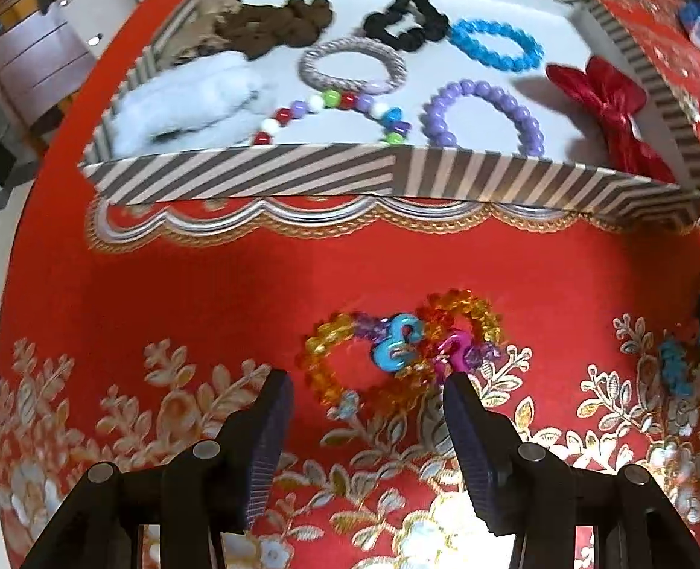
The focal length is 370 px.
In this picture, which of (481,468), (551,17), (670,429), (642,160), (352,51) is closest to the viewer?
(481,468)

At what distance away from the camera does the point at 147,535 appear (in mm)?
112

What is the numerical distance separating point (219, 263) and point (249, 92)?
0.082 m

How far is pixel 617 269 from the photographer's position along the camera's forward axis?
0.476ft

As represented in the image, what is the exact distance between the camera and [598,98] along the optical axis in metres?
0.159

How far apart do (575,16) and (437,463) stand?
1.178ft

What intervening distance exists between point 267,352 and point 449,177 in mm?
99

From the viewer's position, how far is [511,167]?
12.8 cm

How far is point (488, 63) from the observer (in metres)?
0.192

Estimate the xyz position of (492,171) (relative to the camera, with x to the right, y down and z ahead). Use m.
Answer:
(0.055, -0.044, 0.133)

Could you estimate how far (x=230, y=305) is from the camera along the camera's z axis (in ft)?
0.482

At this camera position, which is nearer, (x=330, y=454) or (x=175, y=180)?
(x=330, y=454)

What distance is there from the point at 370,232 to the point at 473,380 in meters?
0.074

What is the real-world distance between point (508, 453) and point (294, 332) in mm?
91

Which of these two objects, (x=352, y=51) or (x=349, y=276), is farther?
(x=352, y=51)

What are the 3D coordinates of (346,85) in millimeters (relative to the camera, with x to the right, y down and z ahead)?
(-3, -106, 179)

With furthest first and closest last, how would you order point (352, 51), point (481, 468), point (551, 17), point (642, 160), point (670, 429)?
point (551, 17) > point (352, 51) > point (642, 160) > point (670, 429) > point (481, 468)

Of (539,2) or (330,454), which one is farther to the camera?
(539,2)

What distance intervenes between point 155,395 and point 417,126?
0.174 m

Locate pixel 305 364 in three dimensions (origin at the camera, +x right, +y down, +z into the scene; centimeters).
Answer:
(-1.7, 3.0, 13.7)

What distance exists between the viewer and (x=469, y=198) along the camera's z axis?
154mm

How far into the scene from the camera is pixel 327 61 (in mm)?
196

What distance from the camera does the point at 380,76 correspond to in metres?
0.189
